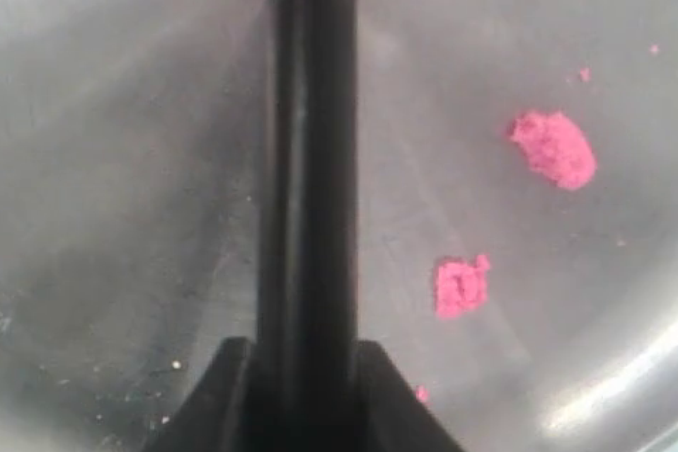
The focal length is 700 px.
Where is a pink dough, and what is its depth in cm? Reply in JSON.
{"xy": [555, 146], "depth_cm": 14.6}
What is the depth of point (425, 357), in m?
0.16
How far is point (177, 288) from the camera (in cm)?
14.9
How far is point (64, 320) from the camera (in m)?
0.15
